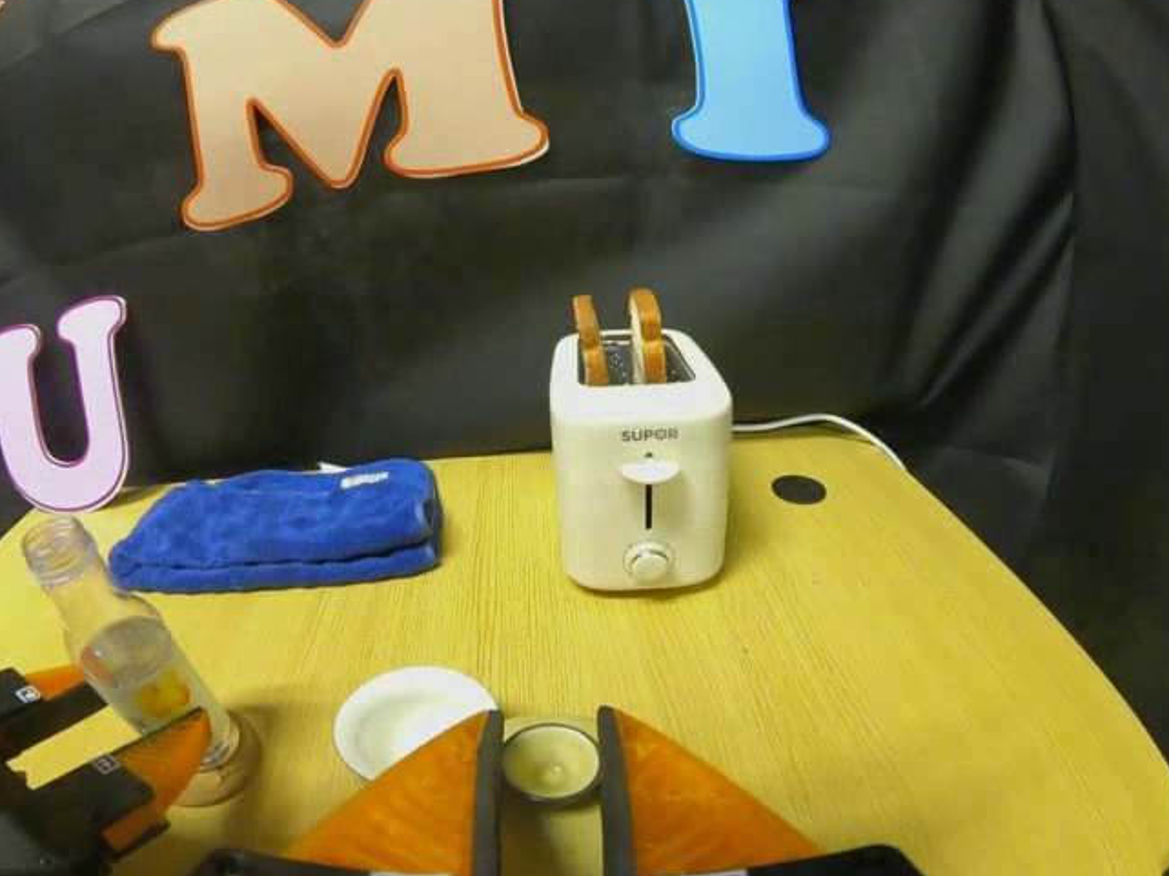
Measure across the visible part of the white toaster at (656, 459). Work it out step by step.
Actual size ~ 11.9 cm
Endpoints: (554, 463), (727, 457)
Size in the image = sqrt((727 - 554)**2 + (463 - 457)**2) = 173 px
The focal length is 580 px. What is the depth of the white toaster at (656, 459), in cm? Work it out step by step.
Depth = focal length * actual size / size in the image = 580 * 11.9 / 173 = 39.9 cm
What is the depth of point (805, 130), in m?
0.466
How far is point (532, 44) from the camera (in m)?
0.429
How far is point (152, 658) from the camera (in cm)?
24.4
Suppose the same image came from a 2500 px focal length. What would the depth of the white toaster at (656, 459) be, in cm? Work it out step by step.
Depth = focal length * actual size / size in the image = 2500 * 11.9 / 173 = 172.0 cm
